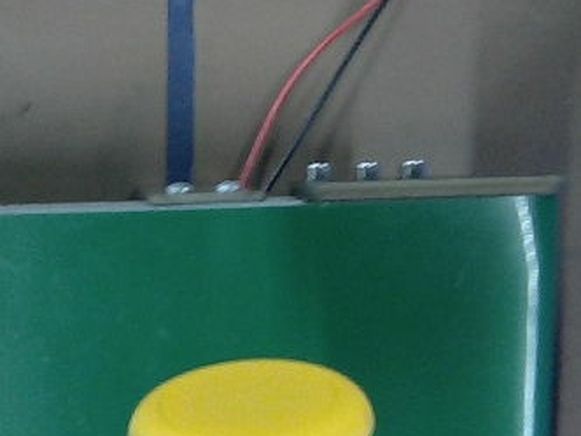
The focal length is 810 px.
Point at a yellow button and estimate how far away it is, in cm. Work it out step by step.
Position in the image: (247, 431)
Edges: (130, 431), (371, 431)
Span in pixels = 371 - 130 = 241 px
Real span ≈ 4.4 cm
Depth = focal length * real span / span in pixels = 810 * 4.4 / 241 = 14.8 cm
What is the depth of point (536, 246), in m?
0.24
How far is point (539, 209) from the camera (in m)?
0.24
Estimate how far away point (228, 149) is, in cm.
30.0
